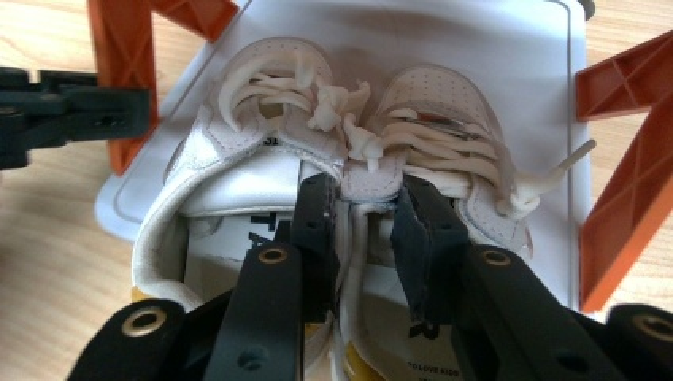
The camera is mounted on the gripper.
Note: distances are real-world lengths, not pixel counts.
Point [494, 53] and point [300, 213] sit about 8.0 inches from each other.
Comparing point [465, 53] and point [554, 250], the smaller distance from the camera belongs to point [554, 250].
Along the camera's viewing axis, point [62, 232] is 7.1 inches out.
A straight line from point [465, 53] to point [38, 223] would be 10.6 inches long.
